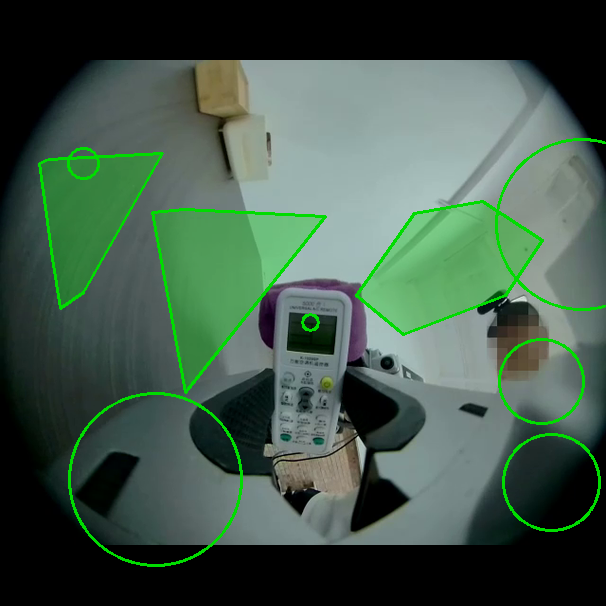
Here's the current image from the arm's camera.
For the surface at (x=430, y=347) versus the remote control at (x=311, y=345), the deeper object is the surface at (x=430, y=347).
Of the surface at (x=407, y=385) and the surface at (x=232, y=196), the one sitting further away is the surface at (x=232, y=196).
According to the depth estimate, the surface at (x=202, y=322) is 19.8 cm from the camera.
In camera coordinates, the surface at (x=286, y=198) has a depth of 60.3 cm.
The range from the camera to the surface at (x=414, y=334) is 195.0 cm.
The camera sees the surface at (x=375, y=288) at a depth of 201.1 cm.
